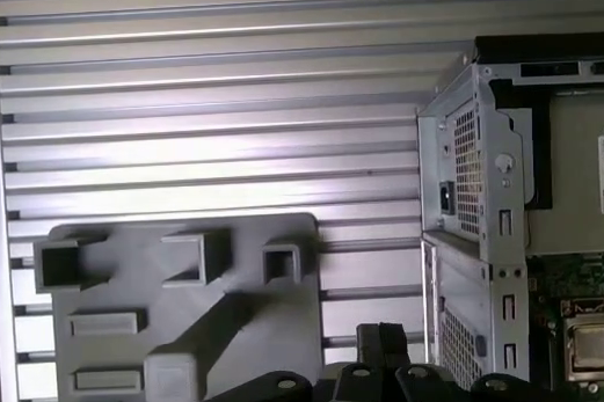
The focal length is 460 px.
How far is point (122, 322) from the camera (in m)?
0.362
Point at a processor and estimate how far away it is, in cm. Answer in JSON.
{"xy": [595, 343], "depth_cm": 36.0}
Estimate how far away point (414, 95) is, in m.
0.370
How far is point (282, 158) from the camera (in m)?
0.373
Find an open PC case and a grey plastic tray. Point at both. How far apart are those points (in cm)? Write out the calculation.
Open PC case: at (482, 207), depth ≈ 20.8 cm
Grey plastic tray: at (284, 312), depth ≈ 37.1 cm
Offset across the image ≈ 14.1 cm
Depth offset = 37.1 - 20.8 = 16.3 cm
Distance = sqrt(offset across the image^2 + depth offset^2) = sqrt(14.1^2 + 16.3^2) = 21.6 cm
